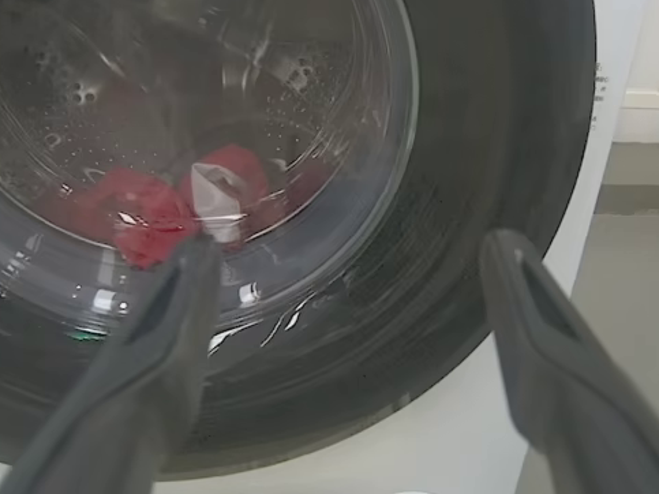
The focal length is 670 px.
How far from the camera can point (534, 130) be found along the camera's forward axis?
0.386 meters

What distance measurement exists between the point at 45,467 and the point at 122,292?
41.9 cm

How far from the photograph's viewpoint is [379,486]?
1.914ft

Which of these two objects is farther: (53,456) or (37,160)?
(37,160)

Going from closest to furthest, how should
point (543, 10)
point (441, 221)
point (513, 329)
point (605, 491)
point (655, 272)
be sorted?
point (605, 491) < point (513, 329) < point (543, 10) < point (441, 221) < point (655, 272)

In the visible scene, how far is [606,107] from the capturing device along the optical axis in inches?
17.55

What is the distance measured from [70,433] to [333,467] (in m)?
0.513

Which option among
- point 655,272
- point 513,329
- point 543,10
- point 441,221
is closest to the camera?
point 513,329

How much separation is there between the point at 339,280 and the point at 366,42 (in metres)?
0.161

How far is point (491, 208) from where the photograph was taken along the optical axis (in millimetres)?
411

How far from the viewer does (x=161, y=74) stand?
482 millimetres

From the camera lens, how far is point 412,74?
15.65 inches

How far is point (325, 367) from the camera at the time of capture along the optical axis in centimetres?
45.5

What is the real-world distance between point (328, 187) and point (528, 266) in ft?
1.306

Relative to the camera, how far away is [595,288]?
47.63 inches

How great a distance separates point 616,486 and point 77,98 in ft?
1.601

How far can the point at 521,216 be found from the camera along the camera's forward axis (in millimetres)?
411

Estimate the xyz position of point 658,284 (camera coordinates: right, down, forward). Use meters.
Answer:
(0.621, 0.073, 1.235)

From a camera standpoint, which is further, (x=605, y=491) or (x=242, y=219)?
(x=242, y=219)

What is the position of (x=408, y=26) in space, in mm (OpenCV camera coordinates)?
(46, -126, 372)

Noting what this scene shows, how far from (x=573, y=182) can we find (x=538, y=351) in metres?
0.345

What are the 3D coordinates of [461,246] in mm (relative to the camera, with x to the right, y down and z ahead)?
(85, 0, 423)

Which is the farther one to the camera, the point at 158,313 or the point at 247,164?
the point at 247,164
